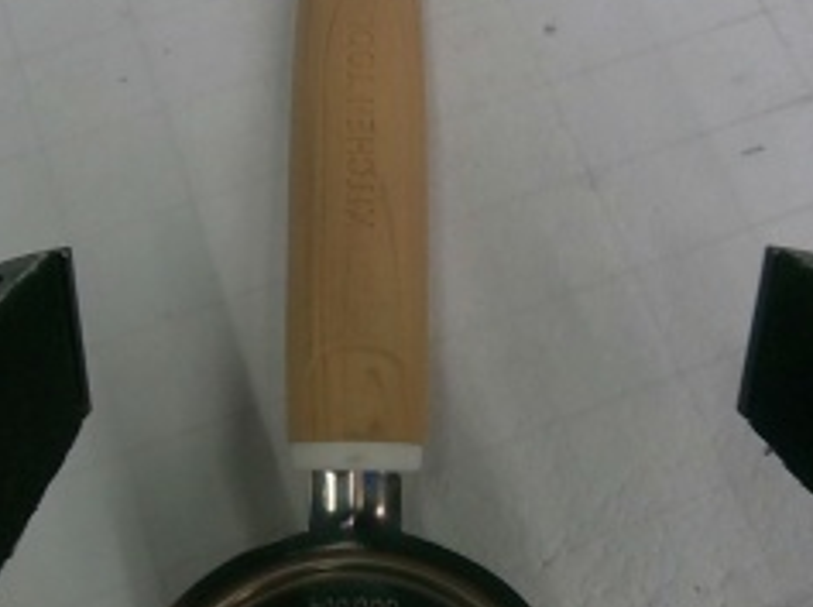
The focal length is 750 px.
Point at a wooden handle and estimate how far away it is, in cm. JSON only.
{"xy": [361, 156], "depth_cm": 11.9}
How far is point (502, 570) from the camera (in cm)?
12.2
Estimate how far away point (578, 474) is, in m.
0.125
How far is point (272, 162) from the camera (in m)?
0.139
